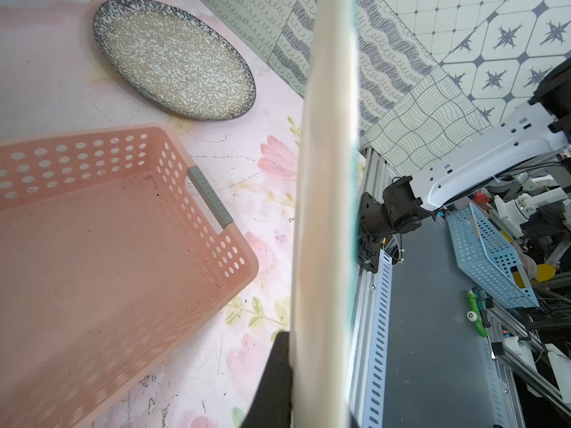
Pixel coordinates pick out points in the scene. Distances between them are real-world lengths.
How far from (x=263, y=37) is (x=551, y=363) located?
4.025 ft

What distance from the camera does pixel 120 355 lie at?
0.255 m

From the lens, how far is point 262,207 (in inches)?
16.87

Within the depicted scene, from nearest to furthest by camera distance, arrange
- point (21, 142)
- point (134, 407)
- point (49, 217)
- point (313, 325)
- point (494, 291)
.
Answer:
1. point (313, 325)
2. point (21, 142)
3. point (134, 407)
4. point (49, 217)
5. point (494, 291)

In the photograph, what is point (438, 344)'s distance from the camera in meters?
0.506

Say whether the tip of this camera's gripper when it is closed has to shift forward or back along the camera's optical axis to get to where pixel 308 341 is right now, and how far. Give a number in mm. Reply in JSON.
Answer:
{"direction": "back", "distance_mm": 37}

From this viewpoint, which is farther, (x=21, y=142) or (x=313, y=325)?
(x=21, y=142)

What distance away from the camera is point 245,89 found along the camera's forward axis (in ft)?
1.709

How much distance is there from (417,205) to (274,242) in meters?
0.257

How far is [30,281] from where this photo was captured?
246 mm

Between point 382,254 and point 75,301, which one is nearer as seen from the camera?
point 75,301

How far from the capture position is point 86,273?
0.881ft

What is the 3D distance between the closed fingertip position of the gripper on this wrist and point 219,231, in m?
0.232

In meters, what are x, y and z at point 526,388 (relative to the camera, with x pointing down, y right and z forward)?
(0.430, 0.636, 0.608)

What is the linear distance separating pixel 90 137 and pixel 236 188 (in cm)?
20.2

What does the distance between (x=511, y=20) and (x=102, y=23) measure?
76.4 centimetres

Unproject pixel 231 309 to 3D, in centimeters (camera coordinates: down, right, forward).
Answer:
(11.9, -7.1, 33.0)

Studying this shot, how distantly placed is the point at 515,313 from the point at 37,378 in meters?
1.084

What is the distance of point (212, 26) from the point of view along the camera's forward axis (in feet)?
1.896

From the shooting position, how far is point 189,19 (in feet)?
1.685

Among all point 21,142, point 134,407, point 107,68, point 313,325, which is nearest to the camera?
point 313,325

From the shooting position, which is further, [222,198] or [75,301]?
[222,198]

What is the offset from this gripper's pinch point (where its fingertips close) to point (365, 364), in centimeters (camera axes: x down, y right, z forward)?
(18.4, 12.8, 29.9)

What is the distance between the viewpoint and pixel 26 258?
25.1 centimetres

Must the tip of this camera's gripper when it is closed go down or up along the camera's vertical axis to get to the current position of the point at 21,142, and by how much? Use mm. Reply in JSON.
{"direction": "up", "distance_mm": 107}

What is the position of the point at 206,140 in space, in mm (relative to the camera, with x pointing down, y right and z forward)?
(-121, -137, 428)

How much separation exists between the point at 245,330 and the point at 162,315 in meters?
0.104
